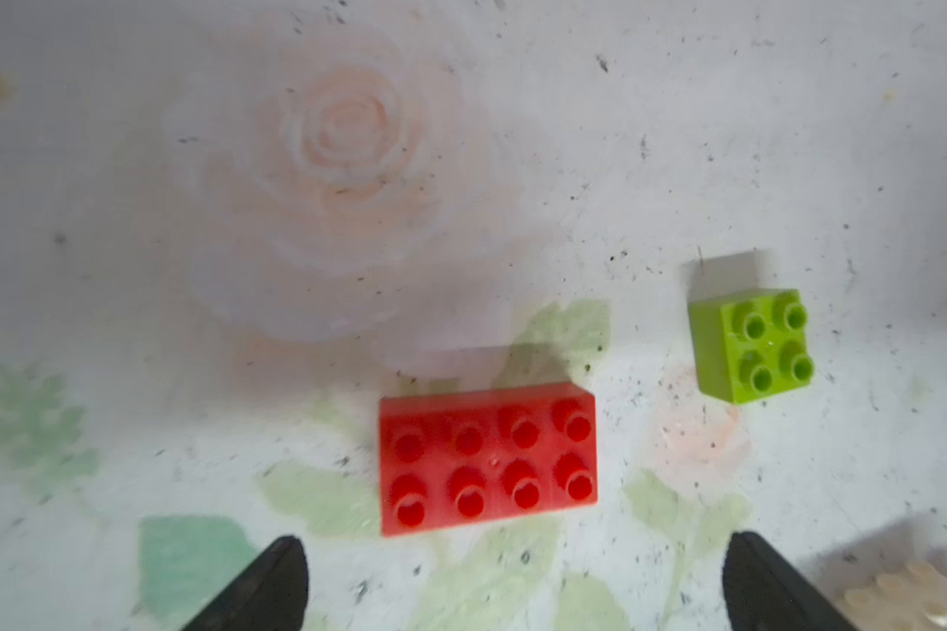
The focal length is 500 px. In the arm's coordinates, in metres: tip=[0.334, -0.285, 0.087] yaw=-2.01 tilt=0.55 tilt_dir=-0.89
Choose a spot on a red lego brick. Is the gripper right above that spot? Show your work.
Red lego brick: pixel (490, 455)
Where the gripper would land: (480, 479)
Gap right in the picture ≈ 0.003 m
Gap up in the picture ≈ 0.006 m
Picture right, in the arm's axes = (cos(yaw), sin(yaw)) = (cos(-2.01), sin(-2.01)) = (-0.425, -0.905)
Picture up, in the arm's axes = (-sin(yaw), cos(yaw)) = (0.905, -0.425)
Move = gap right * picture right + gap up * picture up = 0.003 * (-0.425, -0.905) + 0.006 * (0.905, -0.425) = (0.004, -0.005) m
Target = tip + move = (0.334, -0.285) + (0.004, -0.005) = (0.338, -0.290) m
Distance to move = sqrt(0.004^2 + (-0.005)^2) = 0.006 m
Lined up (within 0.02 m)? 0.006 < 0.02, so yes
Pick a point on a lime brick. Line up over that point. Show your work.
Lime brick: pixel (754, 363)
Where the gripper would land: (480, 479)
Gap right in the picture ≈ 0.091 m
Gap up in the picture ≈ 0.027 m
Picture right, in the arm's axes = (cos(yaw), sin(yaw)) = (cos(-2.01), sin(-2.01)) = (-0.425, -0.905)
Picture up, in the arm's axes = (-sin(yaw), cos(yaw)) = (0.905, -0.425)
Move = gap right * picture right + gap up * picture up = 0.091 * (-0.425, -0.905) + 0.027 * (0.905, -0.425) = (-0.014, -0.094) m
Target = tip + move = (0.334, -0.285) + (-0.014, -0.094) = (0.320, -0.379) m
Distance to move = sqrt((-0.014)^2 + (-0.094)^2) = 0.095 m
Lined up before moving (within 0.02 m)? 0.095 >= 0.02, so no
